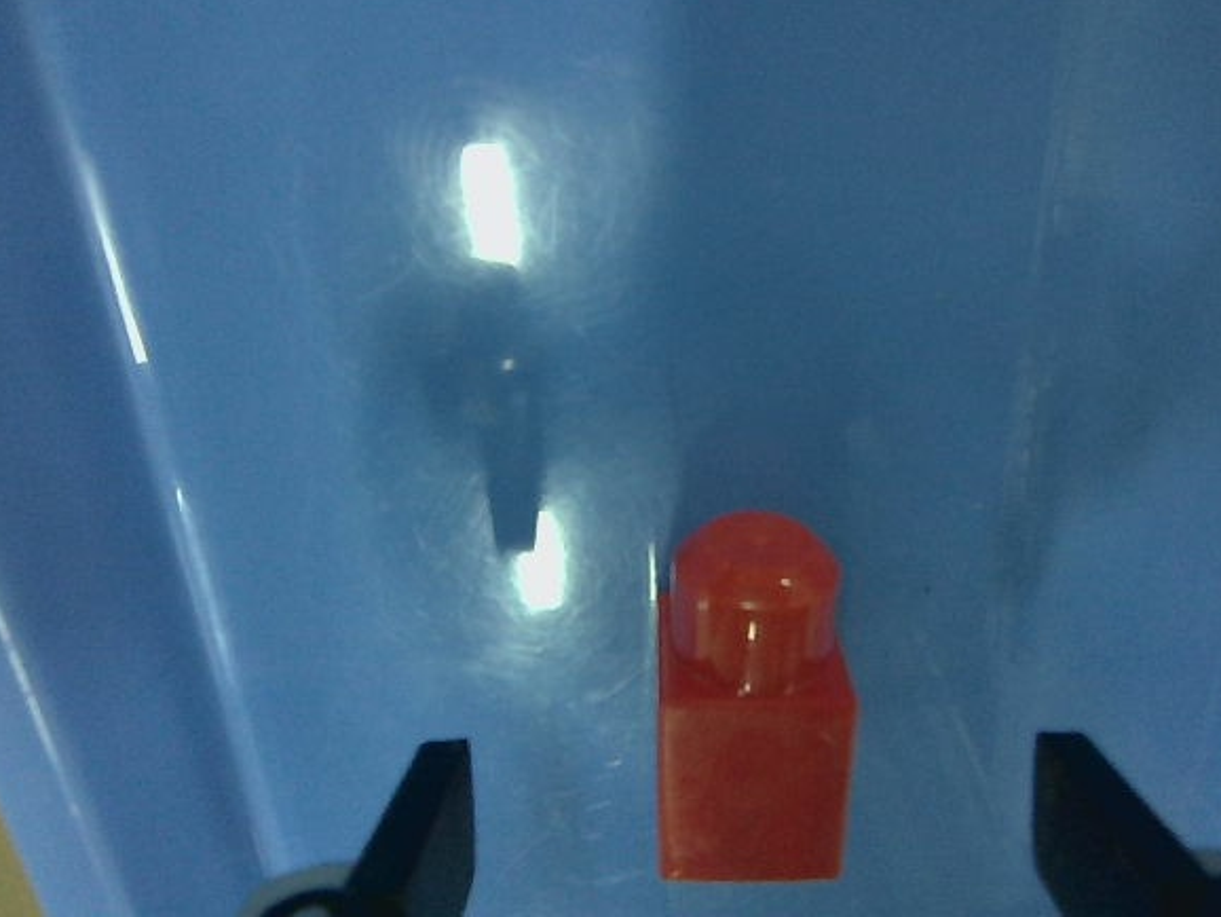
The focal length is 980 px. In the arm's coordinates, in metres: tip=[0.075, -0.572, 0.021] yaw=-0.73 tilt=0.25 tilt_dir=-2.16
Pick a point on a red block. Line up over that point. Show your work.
Red block: pixel (757, 689)
Going straight down, the gripper lands at: (747, 765)
Error right in the image ≈ 0.002 m
Error up in the image ≈ 0.016 m
Image right, in the arm's axes = (cos(yaw), sin(yaw)) = (cos(-0.73), sin(-0.73)) = (0.745, -0.667)
Image up, in the arm's axes = (-sin(yaw), cos(yaw)) = (0.667, 0.745)
Move = error right × image right + error up × image up = 0.002 × (0.745, -0.667) + 0.016 × (0.667, 0.745) = (0.012, 0.011) m
Target = tip + move = (0.075, -0.572) + (0.012, 0.011) = (0.087, -0.561) m
Distance to move = √(0.012² + 0.011²) = 0.016 m
Lined up before moving (within 0.02 m)? 0.016 < 0.02, so yes
